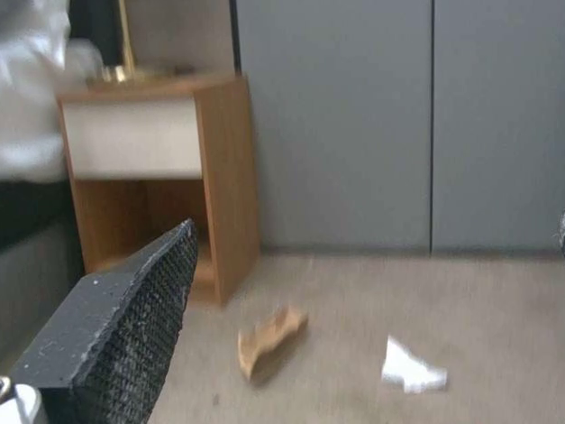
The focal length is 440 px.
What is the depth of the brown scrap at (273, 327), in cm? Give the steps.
True size ≈ 19.2 cm
Edge pixels: (238, 363), (293, 307)
Apparent size = sqrt((293 - 238)^2 + (363 - 307)^2) = 78 px
Distance = focal length * true size / apparent size = 440 * 19.2 / 78 = 108.3 cm
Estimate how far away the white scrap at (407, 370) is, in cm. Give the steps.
True size ≈ 12.3 cm
Edge pixels: (385, 357), (438, 390)
Apparent size = sqrt((438 - 385)^2 + (390 - 357)^2) = 62 px
Distance = focal length * true size / apparent size = 440 * 12.3 / 62 = 87.3 cm
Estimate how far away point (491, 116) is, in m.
1.168
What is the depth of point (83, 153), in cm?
110.3
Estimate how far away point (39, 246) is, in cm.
112.3
